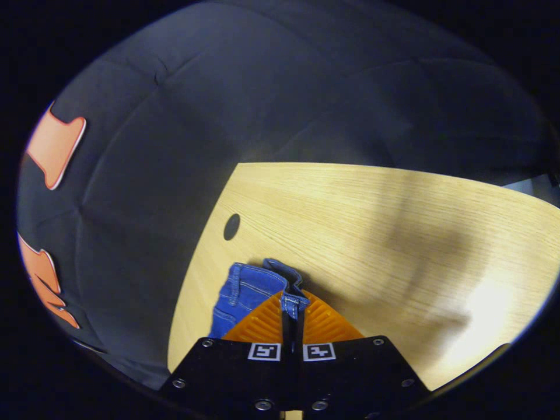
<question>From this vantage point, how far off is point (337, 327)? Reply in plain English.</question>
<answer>In camera coordinates, point (337, 327) has a depth of 3 inches.</answer>
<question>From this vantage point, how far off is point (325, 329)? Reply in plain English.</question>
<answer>In camera coordinates, point (325, 329) has a depth of 3 inches.</answer>
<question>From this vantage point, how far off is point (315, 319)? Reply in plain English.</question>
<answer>In camera coordinates, point (315, 319) has a depth of 3 inches.</answer>
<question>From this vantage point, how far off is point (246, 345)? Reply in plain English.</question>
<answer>In camera coordinates, point (246, 345) has a depth of 2 inches.</answer>
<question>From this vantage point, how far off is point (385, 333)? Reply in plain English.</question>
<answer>In camera coordinates, point (385, 333) has a depth of 3 inches.</answer>
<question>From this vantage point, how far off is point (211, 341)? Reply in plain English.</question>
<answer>In camera coordinates, point (211, 341) has a depth of 2 inches.</answer>
